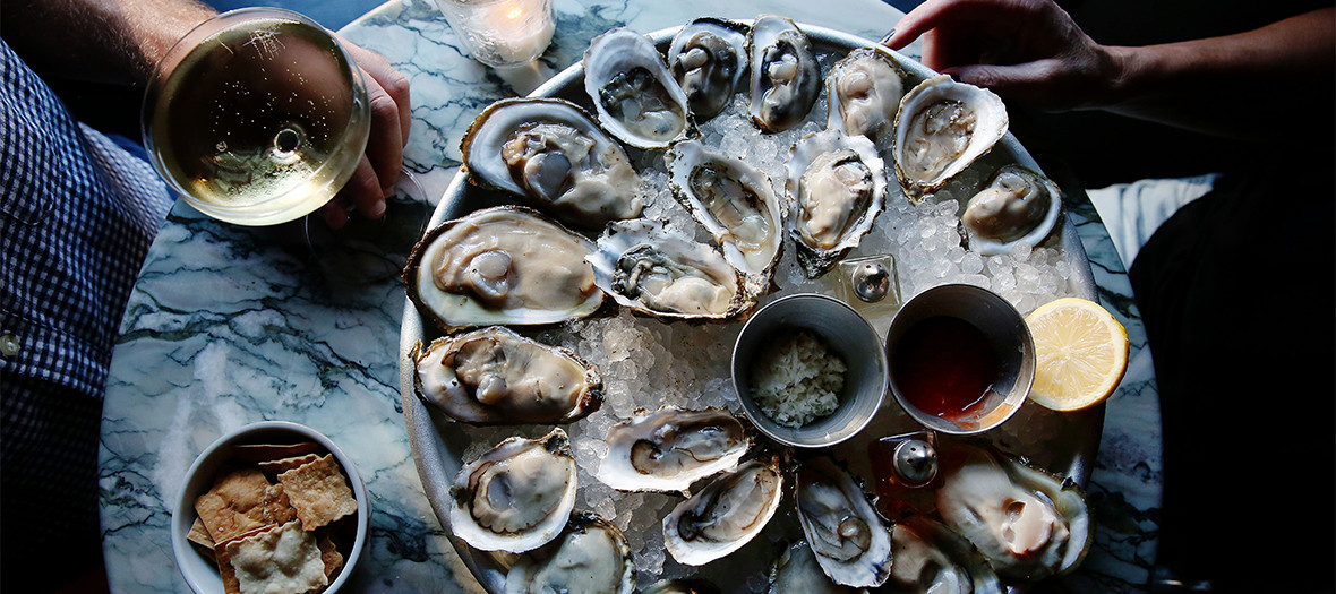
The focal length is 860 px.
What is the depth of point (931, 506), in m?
0.39
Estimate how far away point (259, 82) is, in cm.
40.0
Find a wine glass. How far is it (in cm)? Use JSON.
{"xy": [257, 118], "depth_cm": 40.2}
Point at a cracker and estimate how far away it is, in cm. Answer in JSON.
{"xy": [242, 505], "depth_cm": 37.6}
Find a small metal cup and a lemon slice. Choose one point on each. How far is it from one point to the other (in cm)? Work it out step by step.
Small metal cup: at (839, 342), depth ≈ 37.4 cm
Lemon slice: at (1076, 354), depth ≈ 37.1 cm
Gap across the image ≈ 10.1 cm
Depth gap = 37.4 - 37.1 = 0.3 cm
Distance = sqrt(gap across the image^2 + depth gap^2) = sqrt(10.1^2 + 0.3^2) = 10.1 cm
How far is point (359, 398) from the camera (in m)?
0.43
